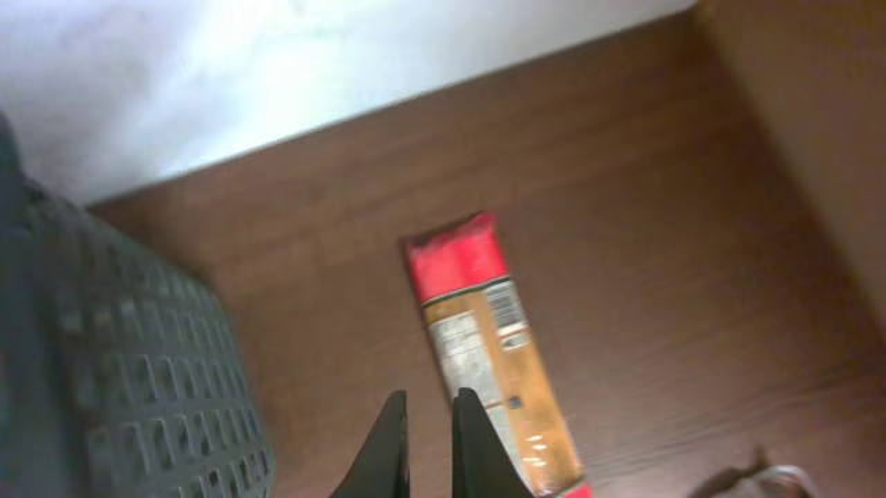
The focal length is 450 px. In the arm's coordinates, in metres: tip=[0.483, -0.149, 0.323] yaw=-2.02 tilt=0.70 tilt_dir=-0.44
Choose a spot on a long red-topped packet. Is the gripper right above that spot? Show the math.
Long red-topped packet: pixel (475, 317)
Spot straight below the gripper: (443, 382)
Gap right in the image ~ 0.029 m
Gap up in the image ~ 0.056 m
Image right, in the arm's axes = (cos(yaw), sin(yaw)) = (cos(-2.02), sin(-2.02)) = (-0.434, -0.901)
Image up, in the arm's axes = (-sin(yaw), cos(yaw)) = (0.901, -0.434)
Move = gap right * image right + gap up * image up = 0.029 * (-0.434, -0.901) + 0.056 * (0.901, -0.434) = (0.038, -0.050) m
Target = tip + move = (0.483, -0.149) + (0.038, -0.050) = (0.521, -0.199) m
Distance to move = sqrt(0.038**2 + (-0.050)**2) = 0.063 m
Lined up (within 0.02 m)? 0.063 >= 0.02, so no
